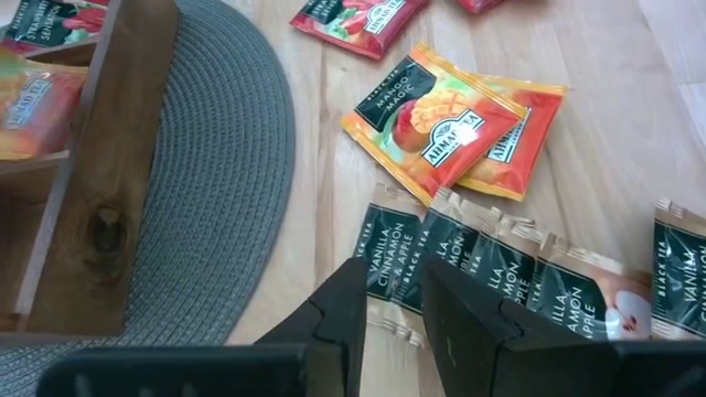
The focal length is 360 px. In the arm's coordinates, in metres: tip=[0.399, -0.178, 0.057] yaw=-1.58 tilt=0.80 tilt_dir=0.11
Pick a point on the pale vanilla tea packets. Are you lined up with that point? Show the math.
Pale vanilla tea packets: at (498, 275)
Spot straight below the gripper: (396, 298)
Gap right in the picture ≈ 0.041 m
Gap up in the picture ≈ 0.004 m
Picture right, in the arm's axes = (cos(yaw), sin(yaw)) = (cos(-1.58), sin(-1.58)) = (-0.009, -1.000)
Picture up, in the arm's axes = (-sin(yaw), cos(yaw)) = (1.000, -0.009)
Move = gap right · picture right + gap up · picture up = 0.041 · (-0.009, -1.000) + 0.004 · (1.000, -0.009) = (0.004, -0.041) m
New position = tip + move = (0.399, -0.178) + (0.004, -0.041) = (0.403, -0.219) m
Length of the move = √(0.004² + (-0.041)²) = 0.041 m
Lined up (within 0.02 m)? 0.041 ≥ 0.02, so no
